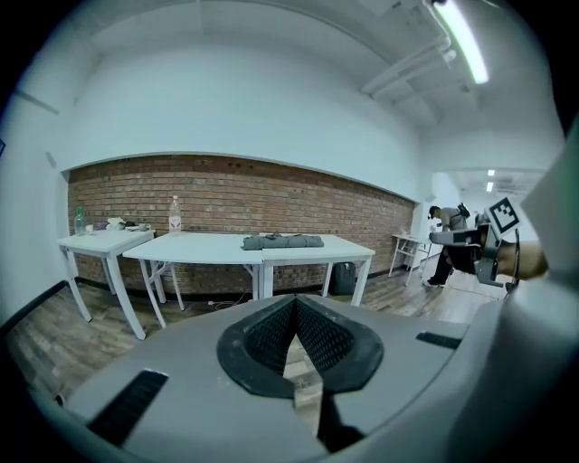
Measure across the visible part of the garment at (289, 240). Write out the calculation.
Physical span ≈ 51.0 cm
Edges: (243, 242), (321, 239)
Apparent span = √((321 - 243)² + (242 - 239)²) = 78 px
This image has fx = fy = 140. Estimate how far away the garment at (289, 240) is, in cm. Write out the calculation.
Depth = focal length × physical span / apparent span = 140 × 51.0 / 78 = 91.5 cm
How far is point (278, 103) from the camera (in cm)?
99.8
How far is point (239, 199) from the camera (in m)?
1.185
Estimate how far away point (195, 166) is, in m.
1.000
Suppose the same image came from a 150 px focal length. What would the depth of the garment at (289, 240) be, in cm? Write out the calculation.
Depth = focal length × physical span / apparent span = 150 × 51.0 / 78 = 98.1 cm
